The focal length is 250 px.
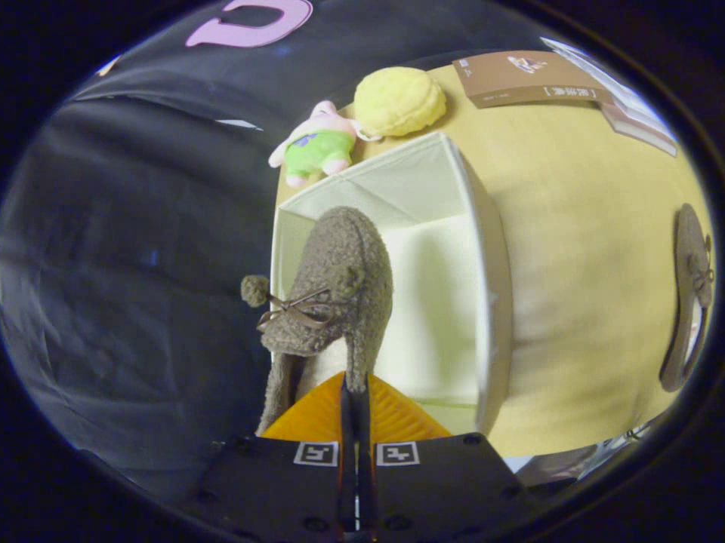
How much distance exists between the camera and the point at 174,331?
48.1cm

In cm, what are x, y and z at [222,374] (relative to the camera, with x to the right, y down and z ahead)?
(-37.3, 31.1, 52.9)

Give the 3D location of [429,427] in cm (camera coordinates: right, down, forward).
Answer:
(2.7, 7.1, 7.8)

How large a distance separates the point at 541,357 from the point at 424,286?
177 mm

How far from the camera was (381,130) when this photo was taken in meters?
0.335

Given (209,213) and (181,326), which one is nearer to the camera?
(181,326)

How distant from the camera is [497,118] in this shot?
0.265 m

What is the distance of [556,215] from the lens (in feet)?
0.707

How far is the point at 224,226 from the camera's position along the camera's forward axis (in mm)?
652

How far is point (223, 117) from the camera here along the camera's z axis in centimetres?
57.8

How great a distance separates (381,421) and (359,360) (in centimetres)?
4.3

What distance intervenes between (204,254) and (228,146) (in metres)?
0.424

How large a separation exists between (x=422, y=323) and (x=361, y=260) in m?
0.193

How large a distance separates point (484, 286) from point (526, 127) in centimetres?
33.1

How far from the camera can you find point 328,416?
0.293 ft

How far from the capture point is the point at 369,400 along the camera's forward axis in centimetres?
10.3

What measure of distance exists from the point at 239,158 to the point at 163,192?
0.288 m

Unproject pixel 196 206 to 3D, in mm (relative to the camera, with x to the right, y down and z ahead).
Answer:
(-485, -226, 588)

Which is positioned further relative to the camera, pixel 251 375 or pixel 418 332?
pixel 251 375

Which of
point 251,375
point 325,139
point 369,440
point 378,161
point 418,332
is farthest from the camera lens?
point 251,375

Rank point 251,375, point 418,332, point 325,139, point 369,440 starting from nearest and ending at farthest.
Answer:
point 369,440
point 418,332
point 325,139
point 251,375

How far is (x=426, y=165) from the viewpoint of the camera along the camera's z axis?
17.9 centimetres

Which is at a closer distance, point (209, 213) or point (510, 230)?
point (510, 230)
